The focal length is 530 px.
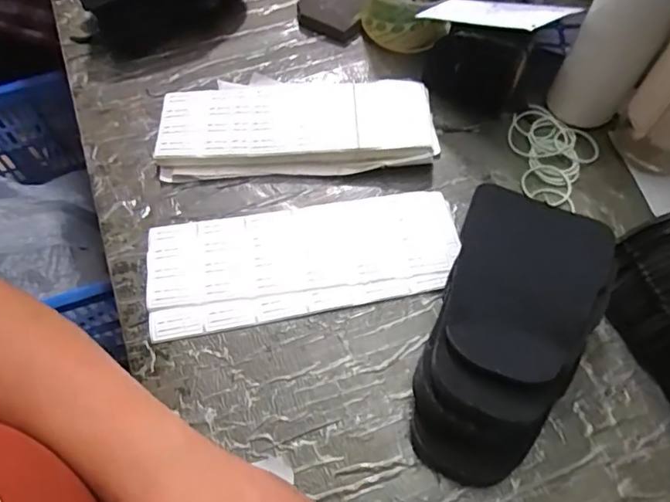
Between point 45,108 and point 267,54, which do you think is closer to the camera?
point 267,54

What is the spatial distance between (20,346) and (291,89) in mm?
348

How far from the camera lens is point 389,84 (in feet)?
1.700

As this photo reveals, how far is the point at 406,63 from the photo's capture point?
0.560 metres

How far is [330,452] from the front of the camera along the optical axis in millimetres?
383

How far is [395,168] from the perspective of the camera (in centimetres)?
49.3

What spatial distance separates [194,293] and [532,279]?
259 mm

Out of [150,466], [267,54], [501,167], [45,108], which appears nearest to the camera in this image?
[150,466]

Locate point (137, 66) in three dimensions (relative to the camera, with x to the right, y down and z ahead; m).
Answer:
(-0.212, -0.199, 0.558)

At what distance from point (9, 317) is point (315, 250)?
23.5 cm

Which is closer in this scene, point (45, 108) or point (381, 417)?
point (381, 417)

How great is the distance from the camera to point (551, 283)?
37.2 centimetres

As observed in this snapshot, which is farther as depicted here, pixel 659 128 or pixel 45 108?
pixel 45 108

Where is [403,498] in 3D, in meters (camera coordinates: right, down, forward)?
(0.046, 0.171, 0.370)

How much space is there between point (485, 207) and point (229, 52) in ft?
1.110

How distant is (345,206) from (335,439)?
201 millimetres

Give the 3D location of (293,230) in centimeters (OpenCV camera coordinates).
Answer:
(-3.7, -1.8, 46.6)

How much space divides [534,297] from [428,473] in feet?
0.470

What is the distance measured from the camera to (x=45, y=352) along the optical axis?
0.313m

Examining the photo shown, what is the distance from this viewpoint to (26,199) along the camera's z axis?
2.681 ft

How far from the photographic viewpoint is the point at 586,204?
0.483 meters

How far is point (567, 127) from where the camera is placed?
1.702ft

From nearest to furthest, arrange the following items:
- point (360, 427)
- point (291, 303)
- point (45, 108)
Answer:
point (360, 427)
point (291, 303)
point (45, 108)
